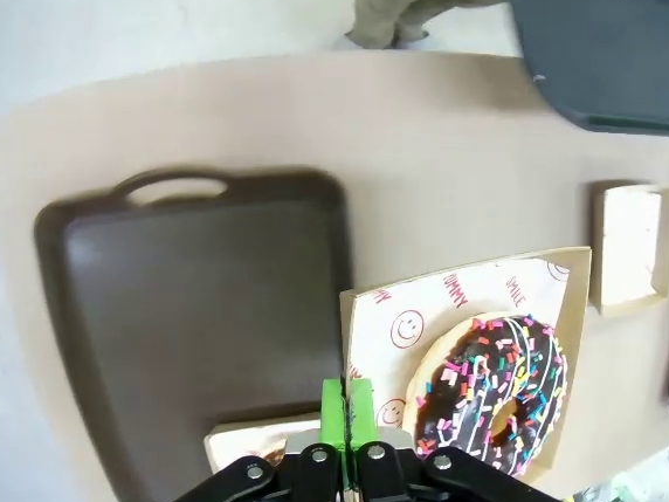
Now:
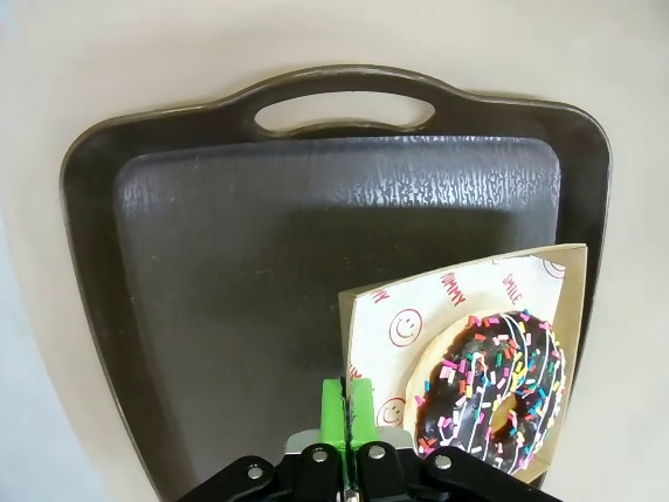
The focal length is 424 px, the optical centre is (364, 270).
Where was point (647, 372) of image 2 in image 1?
hidden
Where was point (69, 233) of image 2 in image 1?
[36, 265]
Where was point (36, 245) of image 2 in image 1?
[18, 274]
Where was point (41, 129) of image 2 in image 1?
[20, 204]
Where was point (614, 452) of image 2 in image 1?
hidden
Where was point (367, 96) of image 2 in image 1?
[190, 180]
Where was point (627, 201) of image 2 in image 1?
[392, 225]
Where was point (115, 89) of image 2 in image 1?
[59, 182]
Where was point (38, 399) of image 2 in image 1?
[15, 380]
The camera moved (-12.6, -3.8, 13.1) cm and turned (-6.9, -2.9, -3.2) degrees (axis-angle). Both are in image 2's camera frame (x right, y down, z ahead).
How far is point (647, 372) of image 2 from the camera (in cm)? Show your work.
Same point in image 1: hidden, so can't triangulate
Depth by eye ≈ 30.1 cm
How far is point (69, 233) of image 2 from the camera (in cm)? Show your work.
Same point in image 1: (36, 265)
Lens distortion: too large to triangulate
Depth by eye ≈ 17.6 cm
